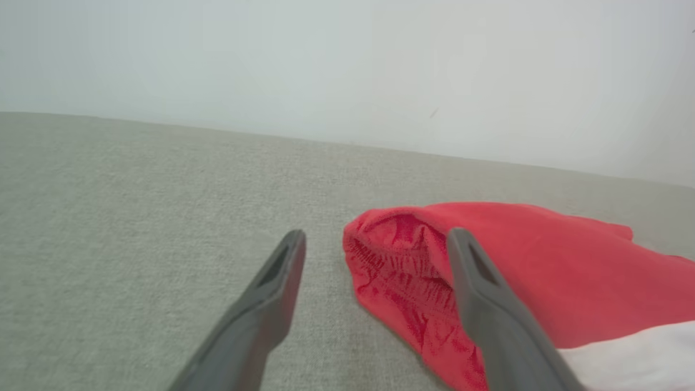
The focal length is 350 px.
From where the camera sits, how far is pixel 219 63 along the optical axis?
495 mm

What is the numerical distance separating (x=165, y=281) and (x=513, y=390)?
0.189 m

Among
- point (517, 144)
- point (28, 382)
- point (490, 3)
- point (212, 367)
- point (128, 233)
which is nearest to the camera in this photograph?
point (212, 367)

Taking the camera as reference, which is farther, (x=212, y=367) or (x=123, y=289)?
(x=123, y=289)

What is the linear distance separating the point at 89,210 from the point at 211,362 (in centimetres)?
22.3

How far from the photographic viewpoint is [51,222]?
0.729ft

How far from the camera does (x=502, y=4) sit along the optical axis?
472mm

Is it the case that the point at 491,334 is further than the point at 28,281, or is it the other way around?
the point at 28,281

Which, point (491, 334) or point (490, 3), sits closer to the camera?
point (491, 334)

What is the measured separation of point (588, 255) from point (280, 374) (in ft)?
0.549

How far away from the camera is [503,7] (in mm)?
474

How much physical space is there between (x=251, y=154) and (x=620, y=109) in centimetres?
60.3

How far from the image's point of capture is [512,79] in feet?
1.724

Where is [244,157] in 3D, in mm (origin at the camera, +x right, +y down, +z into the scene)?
(-92, -34, 327)

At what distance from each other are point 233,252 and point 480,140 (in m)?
0.482

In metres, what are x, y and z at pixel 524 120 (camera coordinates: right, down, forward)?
(0.291, -0.124, 0.562)

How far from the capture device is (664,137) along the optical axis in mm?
589

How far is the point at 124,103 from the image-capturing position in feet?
1.686

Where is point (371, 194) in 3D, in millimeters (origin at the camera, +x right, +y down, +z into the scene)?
(21, -1, 297)

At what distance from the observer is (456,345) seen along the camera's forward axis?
16.4 cm

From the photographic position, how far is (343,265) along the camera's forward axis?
0.220 m

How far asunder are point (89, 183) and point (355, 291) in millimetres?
212

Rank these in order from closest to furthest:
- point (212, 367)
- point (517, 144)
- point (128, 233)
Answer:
point (212, 367) < point (128, 233) < point (517, 144)
